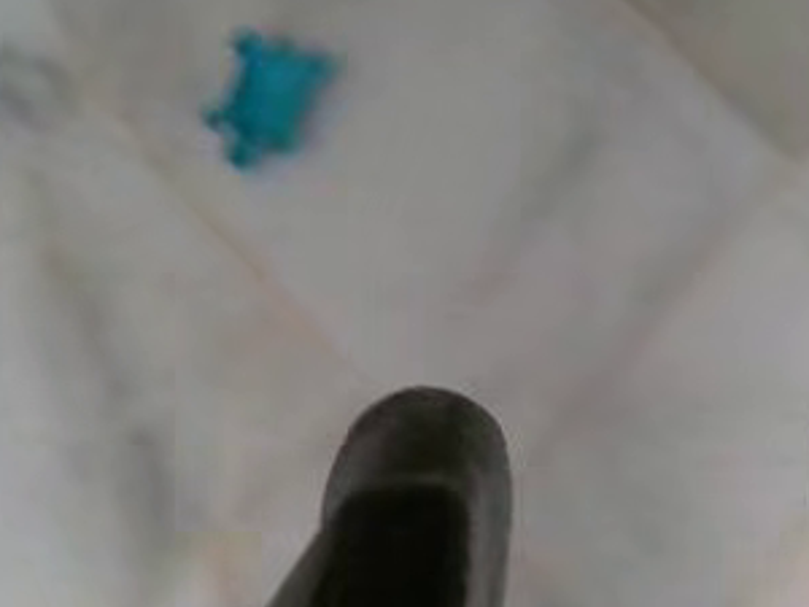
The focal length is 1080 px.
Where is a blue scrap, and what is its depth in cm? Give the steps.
Pixel: (279, 84)
Endpoints: (238, 169), (290, 42)
Size in pixels = √((290 − 238)² + (169 − 42)²) = 137 px
Real size ≈ 9.4 cm
Depth = focal length × real size ÷ size in pixels = 1080 × 9.4 ÷ 137 = 74.1 cm
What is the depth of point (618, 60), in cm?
70.7
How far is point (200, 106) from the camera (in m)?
0.756
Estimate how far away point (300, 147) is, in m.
0.732
